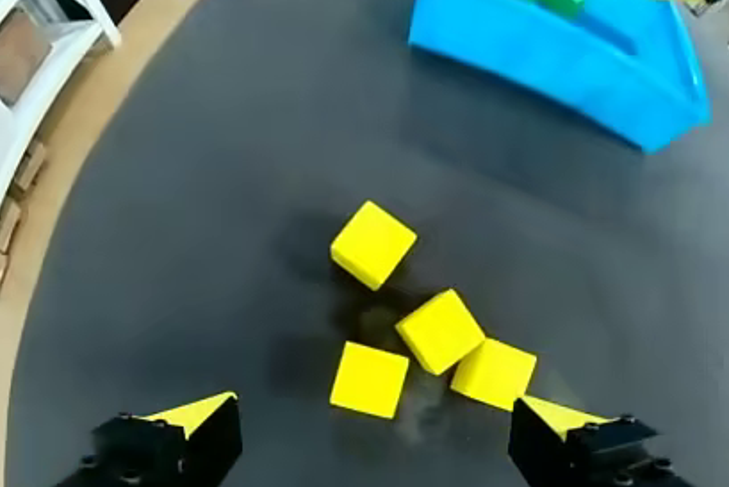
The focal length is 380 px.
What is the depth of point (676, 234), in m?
0.23
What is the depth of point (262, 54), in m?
0.23
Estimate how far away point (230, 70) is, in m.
0.23
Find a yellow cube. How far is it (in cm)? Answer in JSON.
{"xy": [375, 241], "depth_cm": 17.8}
